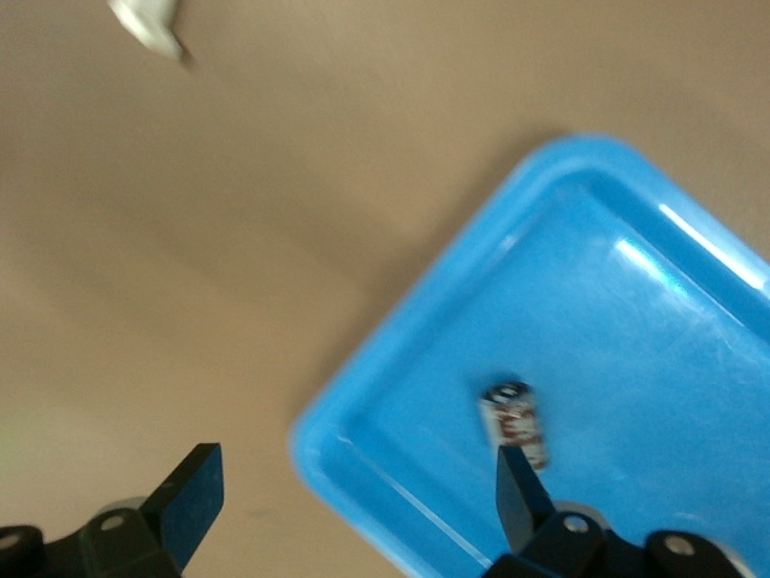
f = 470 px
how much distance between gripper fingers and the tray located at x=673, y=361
191 millimetres
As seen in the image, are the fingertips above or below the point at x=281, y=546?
above
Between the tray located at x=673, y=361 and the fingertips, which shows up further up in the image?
the tray located at x=673, y=361
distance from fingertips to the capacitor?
119 millimetres
